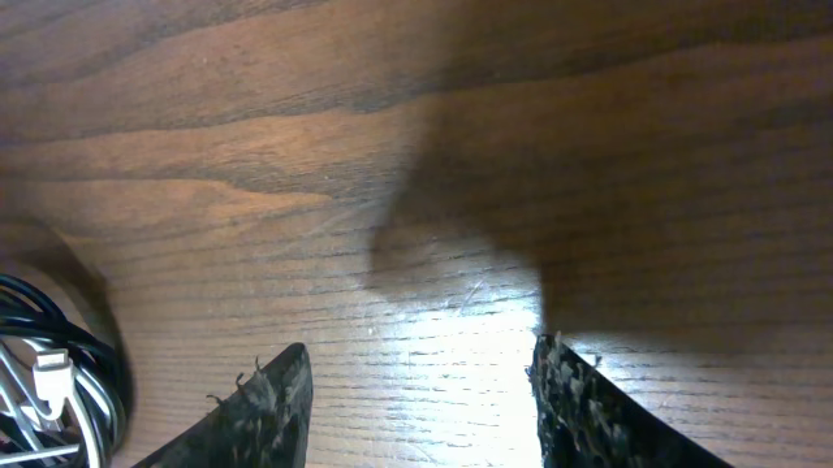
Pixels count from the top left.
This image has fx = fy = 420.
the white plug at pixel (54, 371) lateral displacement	left 12.5 cm
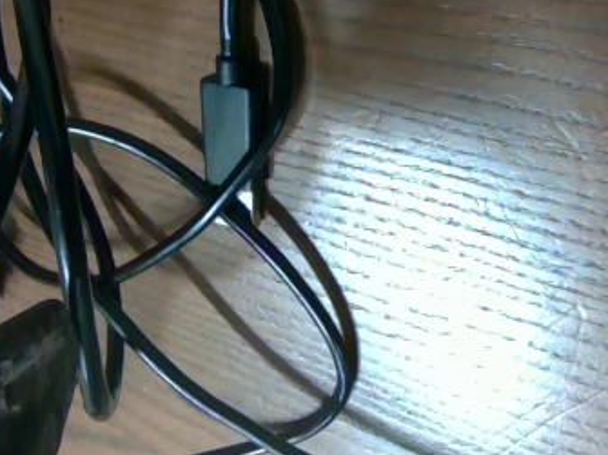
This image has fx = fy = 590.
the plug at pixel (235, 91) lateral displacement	left 2.7 cm
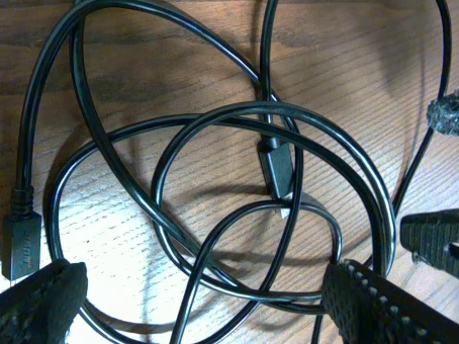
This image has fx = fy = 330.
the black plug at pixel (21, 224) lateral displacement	left 6.0 cm
